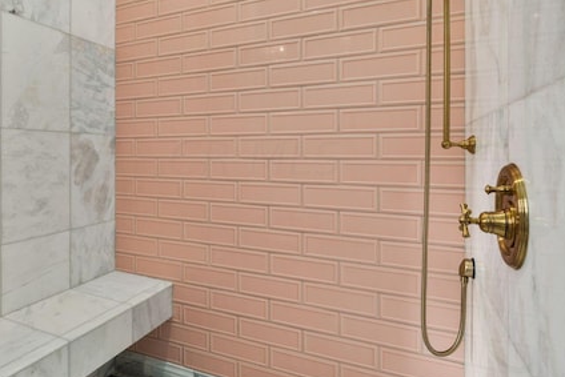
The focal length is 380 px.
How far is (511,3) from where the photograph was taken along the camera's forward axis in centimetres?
72

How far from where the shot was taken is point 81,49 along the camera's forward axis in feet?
5.59

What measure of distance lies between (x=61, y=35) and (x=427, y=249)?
1.75 m

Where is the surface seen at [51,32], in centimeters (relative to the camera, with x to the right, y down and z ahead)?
(-103, -69, 156)

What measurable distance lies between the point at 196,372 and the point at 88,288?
63cm

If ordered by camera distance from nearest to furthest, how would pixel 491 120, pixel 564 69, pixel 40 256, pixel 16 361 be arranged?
1. pixel 564 69
2. pixel 491 120
3. pixel 16 361
4. pixel 40 256

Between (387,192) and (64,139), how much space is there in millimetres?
1416

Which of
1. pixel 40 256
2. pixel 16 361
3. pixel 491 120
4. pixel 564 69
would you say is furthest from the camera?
pixel 40 256

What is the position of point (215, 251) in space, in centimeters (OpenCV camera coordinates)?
(-31, 28, 172)

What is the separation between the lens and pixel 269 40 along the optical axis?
154cm

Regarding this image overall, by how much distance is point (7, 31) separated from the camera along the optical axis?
4.57ft

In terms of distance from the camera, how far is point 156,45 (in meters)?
1.77

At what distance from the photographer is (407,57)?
136 cm

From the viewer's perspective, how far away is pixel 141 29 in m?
1.80

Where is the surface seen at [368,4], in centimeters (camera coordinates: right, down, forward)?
(31, -68, 138)

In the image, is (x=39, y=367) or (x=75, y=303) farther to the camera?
(x=75, y=303)

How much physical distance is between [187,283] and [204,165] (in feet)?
1.83

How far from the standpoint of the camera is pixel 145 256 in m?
1.89

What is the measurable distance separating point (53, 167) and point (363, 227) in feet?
4.41

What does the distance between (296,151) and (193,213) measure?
58cm

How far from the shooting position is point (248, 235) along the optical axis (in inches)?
65.1

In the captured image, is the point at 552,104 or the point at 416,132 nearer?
the point at 552,104

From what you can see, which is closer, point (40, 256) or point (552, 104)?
point (552, 104)
